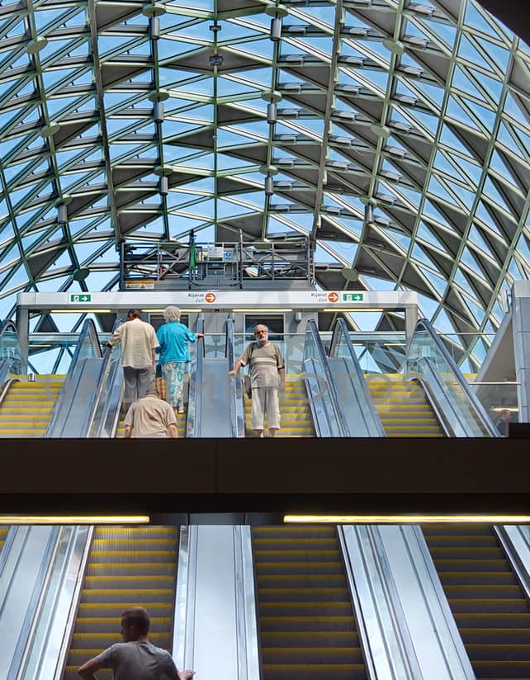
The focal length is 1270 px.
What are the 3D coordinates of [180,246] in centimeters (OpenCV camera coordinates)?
(-315, -347, 4721)

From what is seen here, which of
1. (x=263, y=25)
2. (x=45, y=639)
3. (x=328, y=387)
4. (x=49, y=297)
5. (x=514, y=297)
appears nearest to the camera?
(x=45, y=639)

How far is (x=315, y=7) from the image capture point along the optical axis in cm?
3652

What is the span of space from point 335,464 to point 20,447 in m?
2.12

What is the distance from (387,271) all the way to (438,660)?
41003 mm

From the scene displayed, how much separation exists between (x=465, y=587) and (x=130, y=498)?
5.45 meters

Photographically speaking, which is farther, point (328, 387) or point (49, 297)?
point (49, 297)

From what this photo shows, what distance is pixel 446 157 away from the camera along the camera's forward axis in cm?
3963

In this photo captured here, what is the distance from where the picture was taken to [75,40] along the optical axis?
119 feet

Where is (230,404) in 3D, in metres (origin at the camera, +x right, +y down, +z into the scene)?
(-0.49, 0.92, 18.00)

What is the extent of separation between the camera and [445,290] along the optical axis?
48.0 m

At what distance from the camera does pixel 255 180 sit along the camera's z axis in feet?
157

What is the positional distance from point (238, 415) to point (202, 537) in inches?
187

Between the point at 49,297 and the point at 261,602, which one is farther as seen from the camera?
the point at 49,297

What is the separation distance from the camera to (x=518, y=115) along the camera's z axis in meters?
33.4

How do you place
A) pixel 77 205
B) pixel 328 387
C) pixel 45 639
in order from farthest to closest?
pixel 77 205
pixel 328 387
pixel 45 639

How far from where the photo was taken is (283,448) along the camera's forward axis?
8572 millimetres

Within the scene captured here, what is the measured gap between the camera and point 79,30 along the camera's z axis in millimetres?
36041

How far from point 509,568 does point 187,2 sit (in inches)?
1073

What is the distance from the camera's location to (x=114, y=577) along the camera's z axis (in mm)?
13027

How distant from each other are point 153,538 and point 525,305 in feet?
37.2

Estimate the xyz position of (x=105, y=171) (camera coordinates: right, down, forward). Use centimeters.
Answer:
(-572, -604, 4554)

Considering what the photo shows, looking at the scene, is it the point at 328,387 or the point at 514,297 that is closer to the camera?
the point at 328,387
